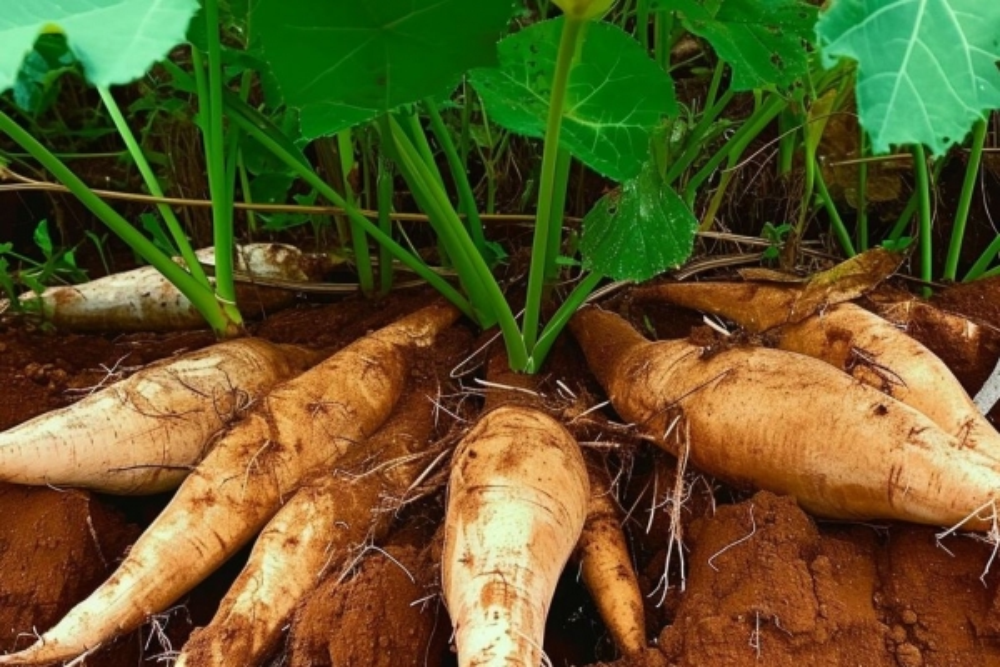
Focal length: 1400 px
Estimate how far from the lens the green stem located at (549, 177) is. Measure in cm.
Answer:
82.5cm or so.
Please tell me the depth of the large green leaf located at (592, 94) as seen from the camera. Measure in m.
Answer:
Looks like 0.862m.
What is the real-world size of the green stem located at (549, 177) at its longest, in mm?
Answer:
Looks like 205mm.
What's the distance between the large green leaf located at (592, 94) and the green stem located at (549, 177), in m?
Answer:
About 0.072m apart.
